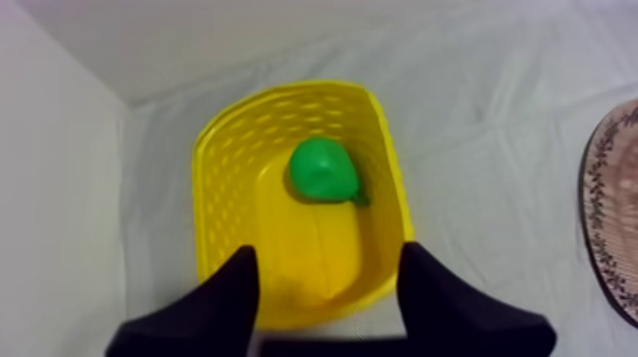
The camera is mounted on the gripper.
Q1. What's the straight distance from the spot at (126, 35) over to the spot at (571, 252) (inches)? Tell me briefly.
A1. Close to 25.6 inches.

Q2. How far does the pear near (323, 169) lie from the point of view of this shot (inches)? Tell me briefly.
A2. I'd estimate 15.7 inches.

Q3. How far is the pear near (323, 169) away from the spot at (345, 130) (inches)? Tell me briefly.
A3. About 2.4 inches, straight-line.

Q4. Say the depth of the spot at (508, 274). Give it in inches. Tell me briefly.
A4. Maybe 14.1 inches.

Q5. I want to know how far the spot at (581, 17) is from the spot at (459, 99). Give it in inches. Tell me briefly.
A5. Estimated: 11.7 inches.

